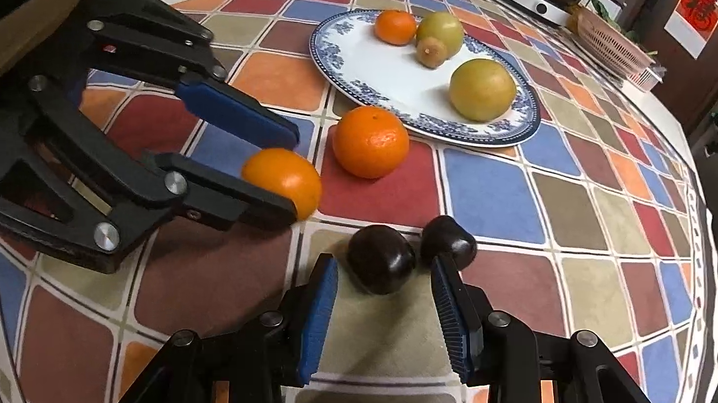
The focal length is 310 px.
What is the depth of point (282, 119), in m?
0.129
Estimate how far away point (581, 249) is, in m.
0.180
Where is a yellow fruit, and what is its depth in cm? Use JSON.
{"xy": [483, 89], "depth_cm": 20.1}
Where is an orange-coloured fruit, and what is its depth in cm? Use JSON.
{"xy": [369, 139], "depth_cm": 14.8}
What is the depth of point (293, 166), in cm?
12.0
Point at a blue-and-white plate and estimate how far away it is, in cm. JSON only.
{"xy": [372, 71], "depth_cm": 23.6}
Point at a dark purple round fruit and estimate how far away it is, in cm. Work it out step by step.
Position in the image: (380, 257)
Opposite edges: (360, 229), (401, 286)
Span in pixels = √((401 − 360)² + (286 − 229)²) = 70 px
Actual span ≈ 2.9 cm
Distance = focal length × actual span ÷ span in pixels = 310 × 2.9 ÷ 70 = 12.8 cm
